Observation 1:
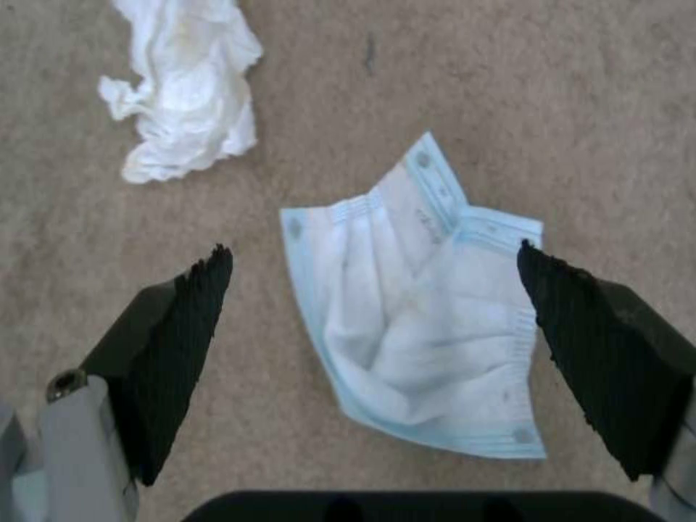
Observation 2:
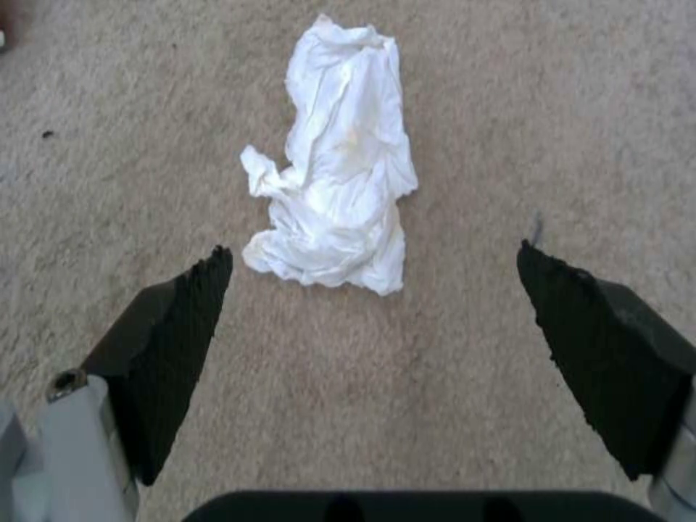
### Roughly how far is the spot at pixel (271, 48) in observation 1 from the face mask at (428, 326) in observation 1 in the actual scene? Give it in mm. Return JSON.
{"estimate_mm": 157}

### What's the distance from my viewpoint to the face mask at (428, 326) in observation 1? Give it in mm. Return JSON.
{"estimate_mm": 164}

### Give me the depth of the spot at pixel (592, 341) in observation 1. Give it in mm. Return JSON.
{"estimate_mm": 88}

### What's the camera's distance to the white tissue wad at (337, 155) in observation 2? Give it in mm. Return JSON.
{"estimate_mm": 173}

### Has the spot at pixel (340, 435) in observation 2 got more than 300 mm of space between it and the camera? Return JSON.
{"estimate": false}

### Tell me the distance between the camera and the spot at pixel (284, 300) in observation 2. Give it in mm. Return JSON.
{"estimate_mm": 183}

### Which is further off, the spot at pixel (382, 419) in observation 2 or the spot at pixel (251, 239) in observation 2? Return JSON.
{"estimate": "spot at pixel (251, 239) in observation 2"}

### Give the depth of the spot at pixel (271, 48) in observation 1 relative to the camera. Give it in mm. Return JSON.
{"estimate_mm": 218}

